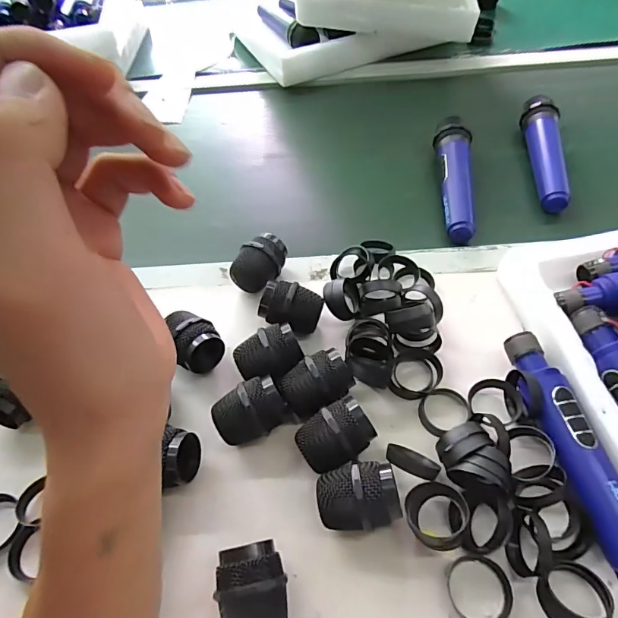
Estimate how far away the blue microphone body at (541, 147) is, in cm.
57.1
